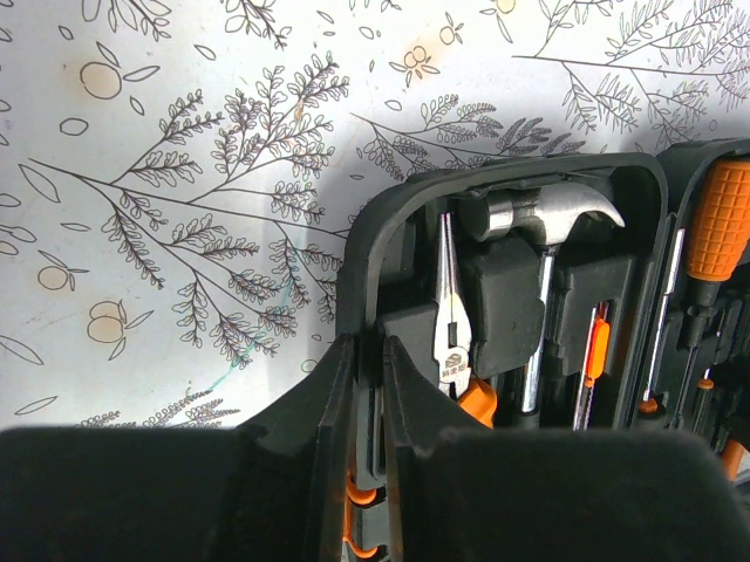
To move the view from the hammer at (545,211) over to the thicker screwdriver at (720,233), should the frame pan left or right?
right

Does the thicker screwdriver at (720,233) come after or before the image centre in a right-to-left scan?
before

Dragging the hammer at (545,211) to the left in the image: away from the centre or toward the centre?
toward the centre

